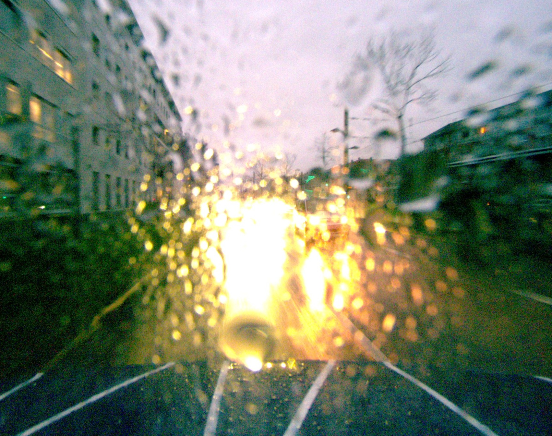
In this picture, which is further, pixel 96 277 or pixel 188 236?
pixel 188 236

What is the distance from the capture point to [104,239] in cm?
906

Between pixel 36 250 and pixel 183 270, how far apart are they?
3.63 m

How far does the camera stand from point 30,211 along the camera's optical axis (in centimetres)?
1364

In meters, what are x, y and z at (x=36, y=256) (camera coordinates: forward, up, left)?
(6.21, -0.86, 5.33)

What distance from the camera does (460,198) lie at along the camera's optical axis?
1255 centimetres

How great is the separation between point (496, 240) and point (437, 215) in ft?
11.2

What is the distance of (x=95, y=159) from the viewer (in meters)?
21.5

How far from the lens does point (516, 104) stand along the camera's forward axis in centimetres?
2361

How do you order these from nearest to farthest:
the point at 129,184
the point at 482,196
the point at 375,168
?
the point at 482,196, the point at 129,184, the point at 375,168

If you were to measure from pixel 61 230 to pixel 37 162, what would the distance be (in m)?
6.60

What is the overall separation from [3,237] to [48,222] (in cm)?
597

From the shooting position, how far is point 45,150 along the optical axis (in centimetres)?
1506

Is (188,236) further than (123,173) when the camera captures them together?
No

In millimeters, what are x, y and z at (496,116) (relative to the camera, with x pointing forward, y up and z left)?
(53705, 15869, -33307)

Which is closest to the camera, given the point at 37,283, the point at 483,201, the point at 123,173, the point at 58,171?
the point at 37,283

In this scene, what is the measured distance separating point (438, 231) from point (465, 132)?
187ft

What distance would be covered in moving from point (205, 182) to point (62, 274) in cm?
2346

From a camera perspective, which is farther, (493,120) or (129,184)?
(493,120)

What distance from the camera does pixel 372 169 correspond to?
43.7 m

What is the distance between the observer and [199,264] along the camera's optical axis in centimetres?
813

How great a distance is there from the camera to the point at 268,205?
34.3m

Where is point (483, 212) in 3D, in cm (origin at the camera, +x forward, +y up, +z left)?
(1084, 21, -627)
